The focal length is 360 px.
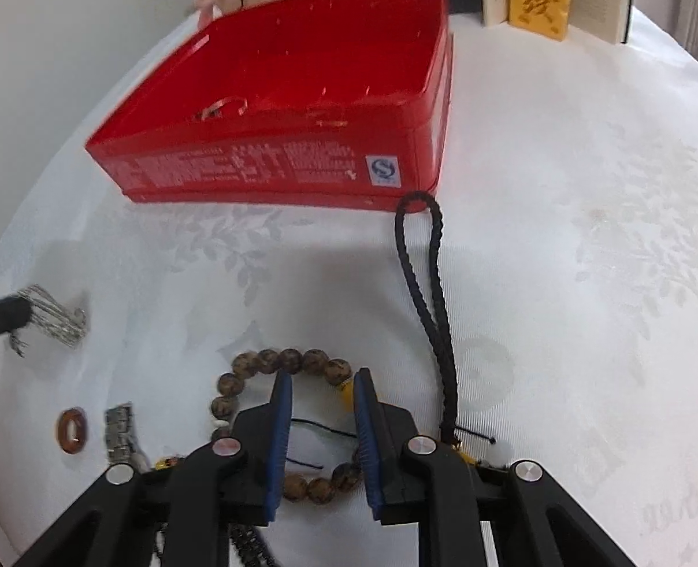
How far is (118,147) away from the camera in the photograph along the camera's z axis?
188 mm

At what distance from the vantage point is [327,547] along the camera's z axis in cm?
11.3

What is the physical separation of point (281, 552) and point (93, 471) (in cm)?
12.5

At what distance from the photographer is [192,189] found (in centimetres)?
21.5

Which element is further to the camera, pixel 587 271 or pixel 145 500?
pixel 587 271

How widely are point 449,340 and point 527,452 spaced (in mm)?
59

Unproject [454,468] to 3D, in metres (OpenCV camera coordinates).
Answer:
(0.024, 0.040, 0.068)

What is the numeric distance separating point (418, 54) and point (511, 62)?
8.5cm

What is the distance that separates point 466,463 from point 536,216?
14.2cm

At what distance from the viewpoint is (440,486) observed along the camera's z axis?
0.063m

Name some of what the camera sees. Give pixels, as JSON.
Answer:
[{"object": "metal watch band", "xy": [120, 429]}, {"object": "brown wooden bead bracelet", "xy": [288, 363]}, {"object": "small brown ring", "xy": [72, 430]}]

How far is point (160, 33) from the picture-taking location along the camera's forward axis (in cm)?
101.6

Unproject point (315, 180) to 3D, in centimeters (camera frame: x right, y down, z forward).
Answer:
(-1.7, -5.4, 18.1)

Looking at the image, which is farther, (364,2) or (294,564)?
(364,2)

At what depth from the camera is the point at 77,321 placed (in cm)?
20.2

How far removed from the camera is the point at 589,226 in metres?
0.156

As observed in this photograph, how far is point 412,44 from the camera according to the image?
0.932 feet

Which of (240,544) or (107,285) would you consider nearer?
(240,544)
